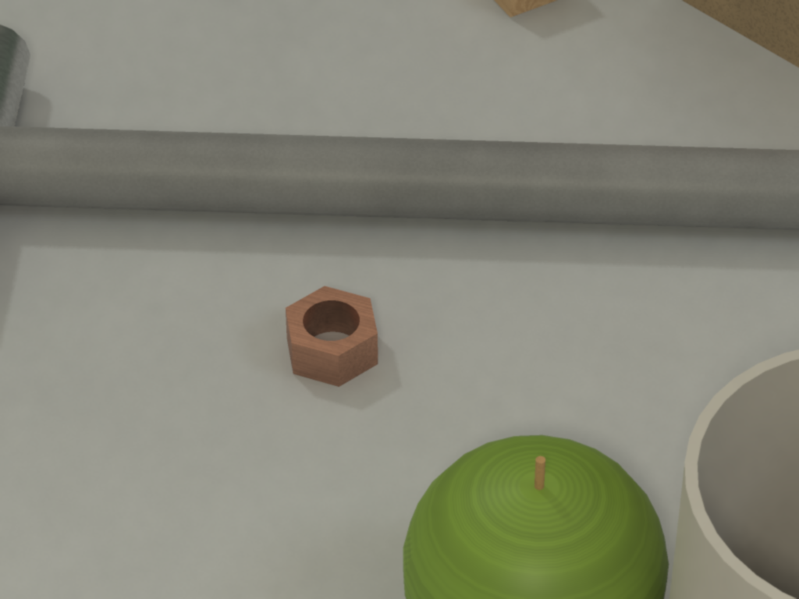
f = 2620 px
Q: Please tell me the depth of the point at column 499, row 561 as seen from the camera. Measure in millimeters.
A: 657 mm
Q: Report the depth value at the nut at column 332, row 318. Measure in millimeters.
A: 791 mm
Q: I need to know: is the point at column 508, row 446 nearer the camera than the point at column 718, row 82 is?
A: yes
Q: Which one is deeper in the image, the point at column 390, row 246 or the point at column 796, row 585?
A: the point at column 390, row 246
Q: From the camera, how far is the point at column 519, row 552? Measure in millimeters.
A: 657 mm
